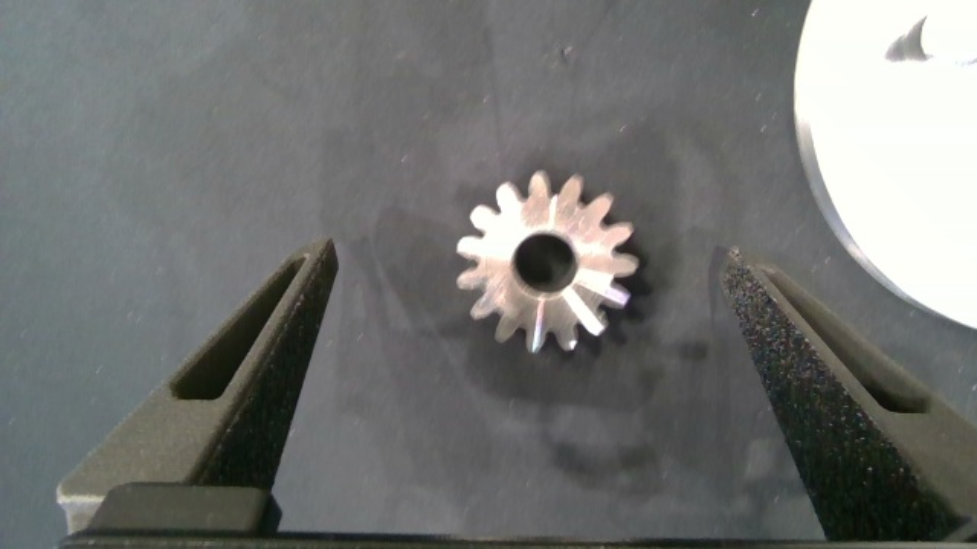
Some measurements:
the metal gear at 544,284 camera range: 5.1 inches
